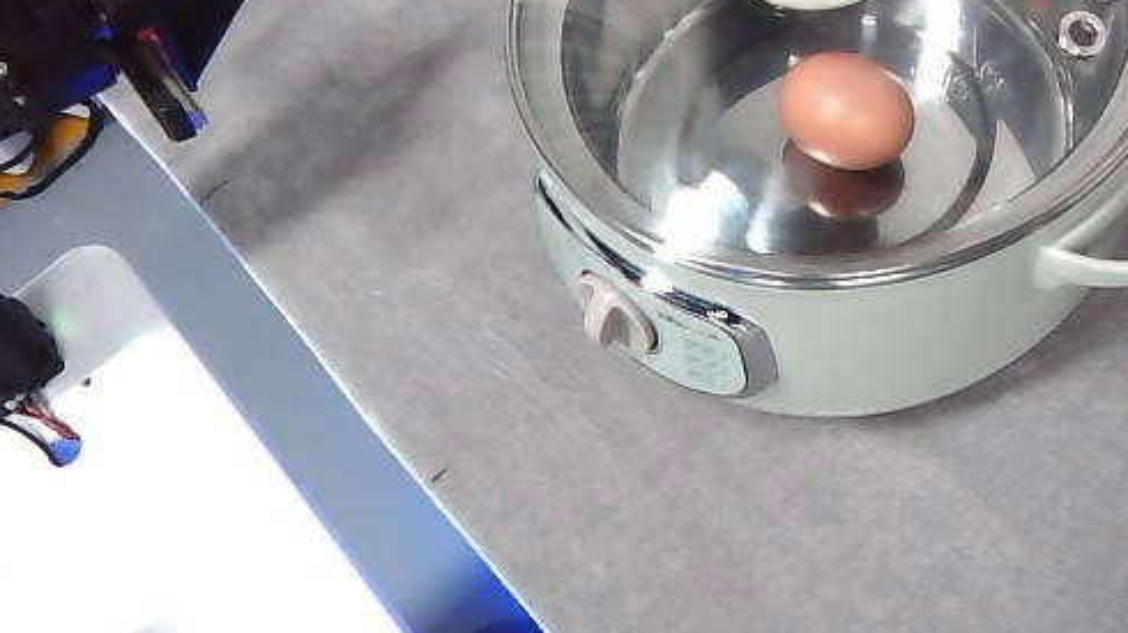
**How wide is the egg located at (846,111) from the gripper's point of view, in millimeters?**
My estimate is 54 millimeters.

